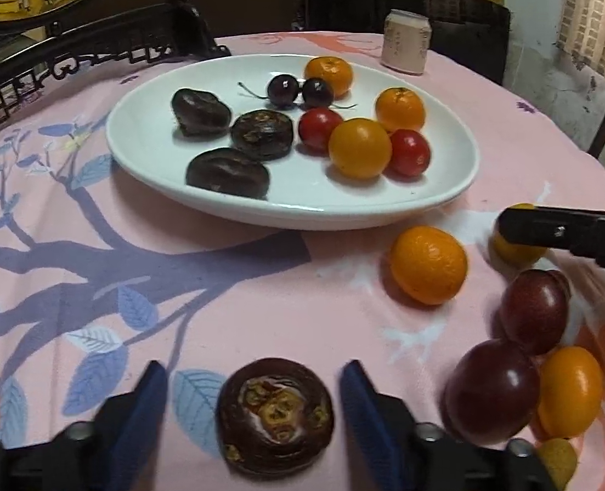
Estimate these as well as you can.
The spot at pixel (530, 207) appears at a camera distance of 0.161 meters.
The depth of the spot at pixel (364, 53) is 0.470 meters.
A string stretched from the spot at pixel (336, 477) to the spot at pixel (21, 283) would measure 0.178 meters.
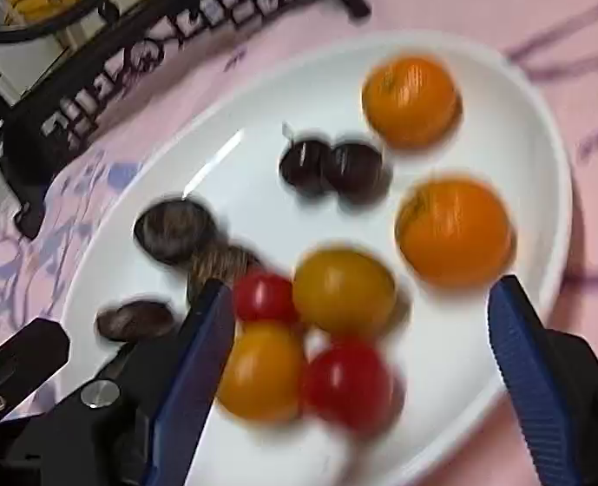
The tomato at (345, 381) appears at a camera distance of 0.163 meters.
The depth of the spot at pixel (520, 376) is 0.095 meters.
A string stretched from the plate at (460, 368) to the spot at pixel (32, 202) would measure 0.466 meters.
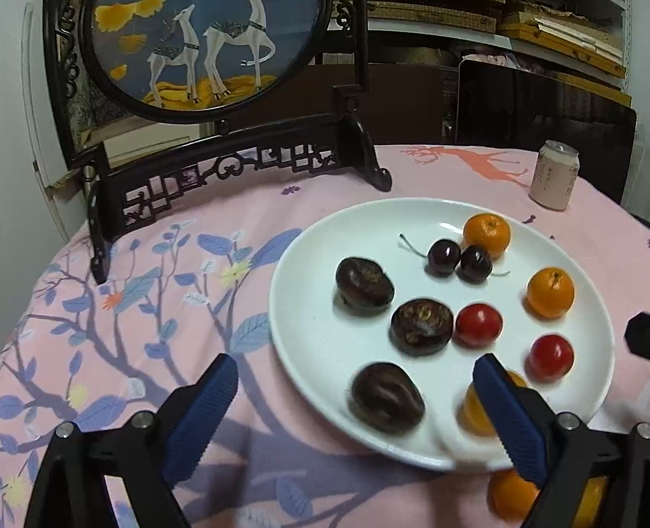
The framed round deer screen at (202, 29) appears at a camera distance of 0.258 meters.
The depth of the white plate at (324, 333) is 0.206 meters.
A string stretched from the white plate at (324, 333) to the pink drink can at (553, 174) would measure 0.370 meters.
